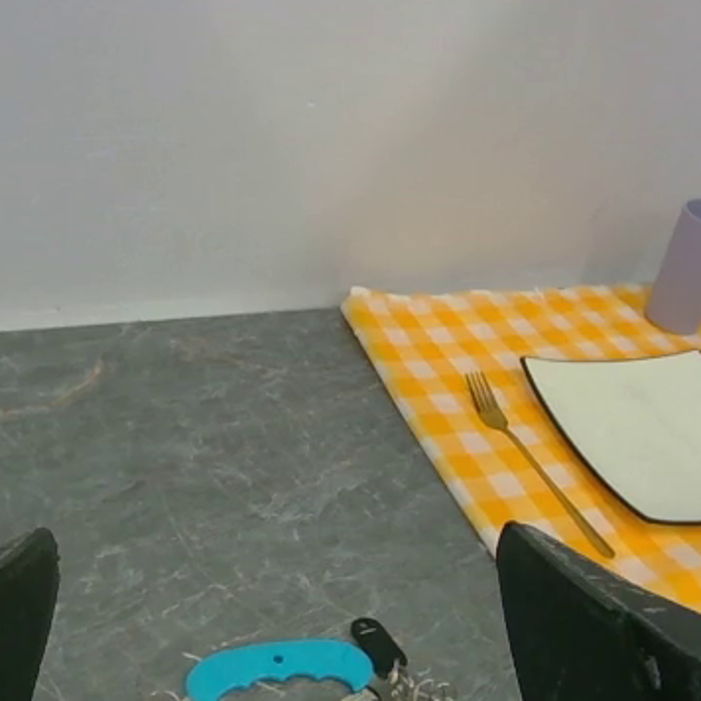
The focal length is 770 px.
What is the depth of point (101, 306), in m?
0.741
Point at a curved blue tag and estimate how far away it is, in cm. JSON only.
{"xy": [231, 670], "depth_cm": 47.2}
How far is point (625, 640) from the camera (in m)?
0.095
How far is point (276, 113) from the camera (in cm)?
67.9
